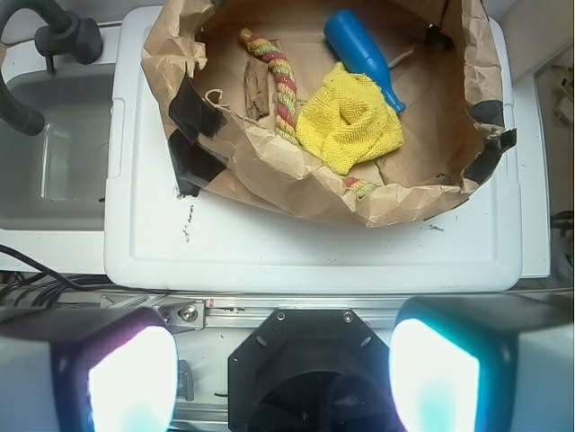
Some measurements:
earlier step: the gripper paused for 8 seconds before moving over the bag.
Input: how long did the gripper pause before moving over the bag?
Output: it paused for 8 seconds.
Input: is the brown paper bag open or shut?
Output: the paper bag is open at the top.
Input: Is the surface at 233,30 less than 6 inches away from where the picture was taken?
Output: no
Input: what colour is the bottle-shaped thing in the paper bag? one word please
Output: blue
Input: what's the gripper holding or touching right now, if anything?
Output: nothing that i can see
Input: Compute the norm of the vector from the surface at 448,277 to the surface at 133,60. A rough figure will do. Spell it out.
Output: fourteen inches
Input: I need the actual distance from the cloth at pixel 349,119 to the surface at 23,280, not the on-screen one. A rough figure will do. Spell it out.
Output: fourteen inches
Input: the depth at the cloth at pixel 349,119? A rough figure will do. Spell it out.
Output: nine inches
